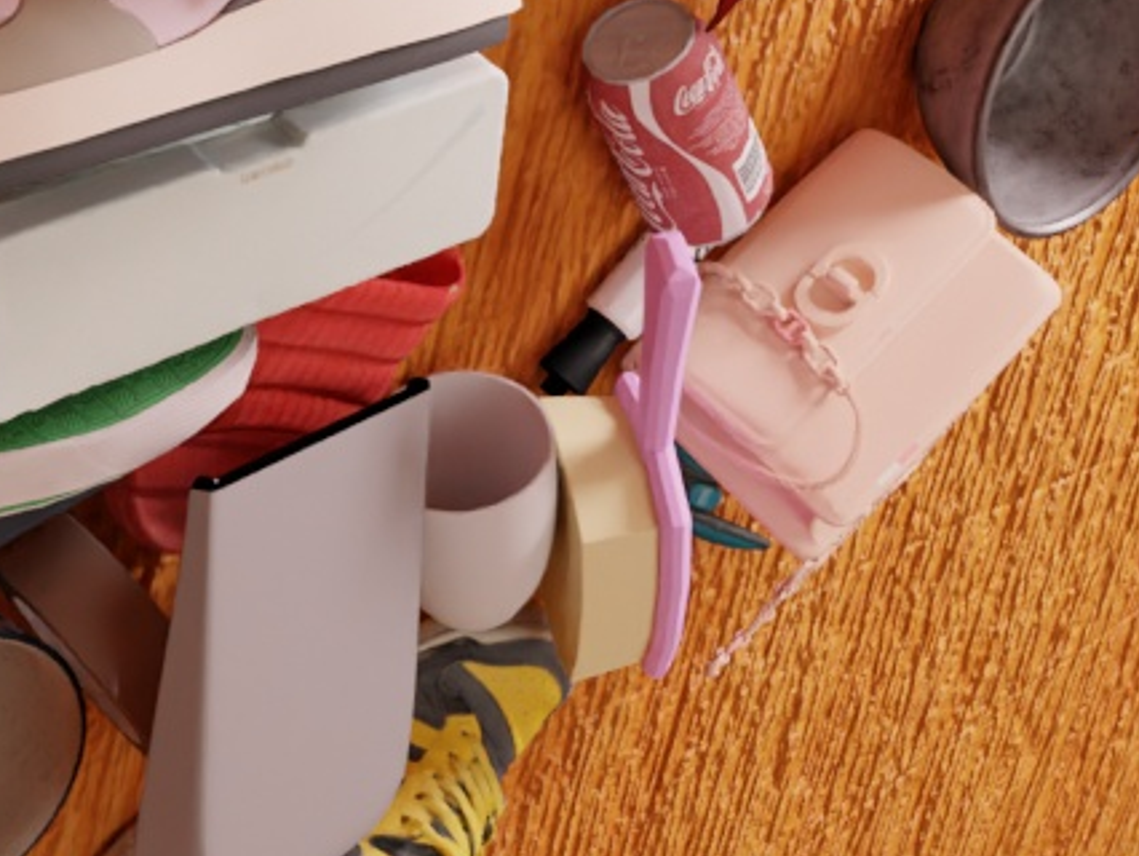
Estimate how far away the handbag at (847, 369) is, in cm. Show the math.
Edge pixels: (1057, 306), (712, 661)
Real span ≈ 21.3 cm
Span in the image = √((1057 − 712)² + (661 − 306)²) = 495 px
Focal length ≈ 2450 px
Distance = focal length × real span / span in the image = 2450 × 21.3 / 495 = 105.4 cm
